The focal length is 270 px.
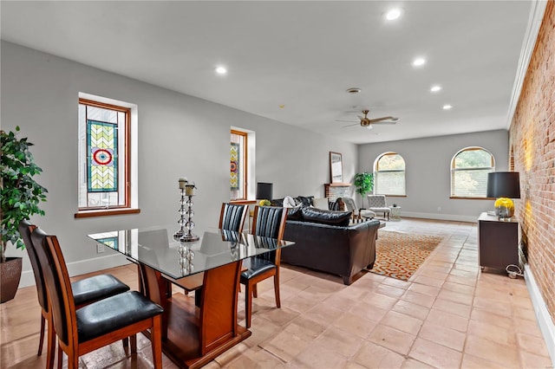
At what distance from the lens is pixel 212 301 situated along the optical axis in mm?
1882

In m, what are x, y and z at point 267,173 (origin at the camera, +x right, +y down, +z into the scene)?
(-0.23, -0.25, 6.23)

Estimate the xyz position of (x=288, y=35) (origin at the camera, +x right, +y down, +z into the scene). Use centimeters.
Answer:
(11, -151, 276)

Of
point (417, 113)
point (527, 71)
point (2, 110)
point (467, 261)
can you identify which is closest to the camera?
point (2, 110)

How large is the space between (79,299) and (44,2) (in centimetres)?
241

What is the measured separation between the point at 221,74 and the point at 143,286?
2.80 metres

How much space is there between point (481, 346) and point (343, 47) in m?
2.98

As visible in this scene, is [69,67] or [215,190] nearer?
[69,67]

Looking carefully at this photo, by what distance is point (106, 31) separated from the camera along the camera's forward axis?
2.71 m

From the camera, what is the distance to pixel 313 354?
192 cm

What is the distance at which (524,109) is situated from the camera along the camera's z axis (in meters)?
3.99

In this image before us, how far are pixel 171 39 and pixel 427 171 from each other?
834 cm

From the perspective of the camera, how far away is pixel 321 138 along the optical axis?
8023 millimetres

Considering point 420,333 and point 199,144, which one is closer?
point 420,333

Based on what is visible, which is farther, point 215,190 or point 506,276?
point 215,190

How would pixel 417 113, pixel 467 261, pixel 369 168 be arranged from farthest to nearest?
pixel 369 168
pixel 417 113
pixel 467 261

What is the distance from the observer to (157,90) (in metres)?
4.21

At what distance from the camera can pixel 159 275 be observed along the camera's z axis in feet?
6.59

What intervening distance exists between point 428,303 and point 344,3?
2.89 m

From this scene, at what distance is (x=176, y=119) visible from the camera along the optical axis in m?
4.45

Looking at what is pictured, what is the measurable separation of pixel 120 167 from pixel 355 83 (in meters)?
3.70

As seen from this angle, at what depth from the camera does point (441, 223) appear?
7.82 meters

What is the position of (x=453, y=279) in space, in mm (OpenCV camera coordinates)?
(2190, 1184, 3424)
